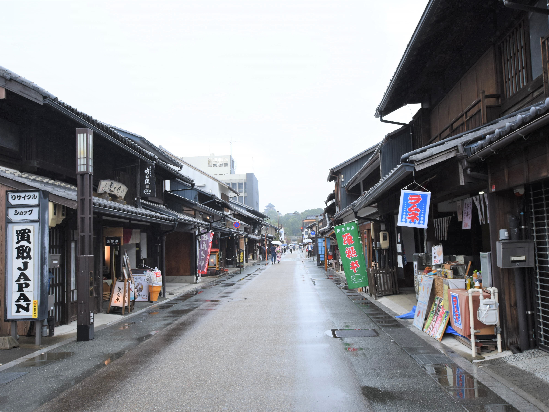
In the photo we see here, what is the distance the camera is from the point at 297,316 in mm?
11931

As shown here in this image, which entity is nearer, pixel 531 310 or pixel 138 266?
pixel 531 310

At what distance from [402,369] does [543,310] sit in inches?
102

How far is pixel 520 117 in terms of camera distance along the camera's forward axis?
537cm

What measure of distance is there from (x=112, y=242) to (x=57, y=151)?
380 centimetres

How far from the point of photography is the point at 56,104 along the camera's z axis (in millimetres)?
10307

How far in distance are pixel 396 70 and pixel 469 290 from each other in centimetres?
680

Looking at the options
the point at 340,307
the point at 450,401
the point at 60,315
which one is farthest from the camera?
the point at 340,307

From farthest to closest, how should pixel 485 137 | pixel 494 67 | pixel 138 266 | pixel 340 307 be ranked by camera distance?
pixel 138 266, pixel 340 307, pixel 494 67, pixel 485 137

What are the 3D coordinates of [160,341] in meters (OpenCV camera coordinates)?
(-2.60, 3.09, 9.15)

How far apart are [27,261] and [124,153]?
333 inches

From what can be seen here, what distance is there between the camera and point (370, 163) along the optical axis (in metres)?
19.2

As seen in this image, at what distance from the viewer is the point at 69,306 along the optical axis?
37.3ft

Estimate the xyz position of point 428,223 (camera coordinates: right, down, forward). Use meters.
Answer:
(4.88, 0.56, 12.64)

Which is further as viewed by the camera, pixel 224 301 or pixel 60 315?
pixel 224 301

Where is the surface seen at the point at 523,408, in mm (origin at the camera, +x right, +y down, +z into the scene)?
(3043, 2477, 4864)

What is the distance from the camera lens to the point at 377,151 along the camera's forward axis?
16.4 meters

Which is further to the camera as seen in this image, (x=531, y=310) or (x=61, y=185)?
(x=61, y=185)

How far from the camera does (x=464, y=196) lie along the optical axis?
9.87 meters

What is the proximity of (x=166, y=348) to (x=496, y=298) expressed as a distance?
21.4ft

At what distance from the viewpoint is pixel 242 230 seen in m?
45.0

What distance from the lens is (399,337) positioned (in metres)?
8.80

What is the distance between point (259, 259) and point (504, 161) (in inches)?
2062
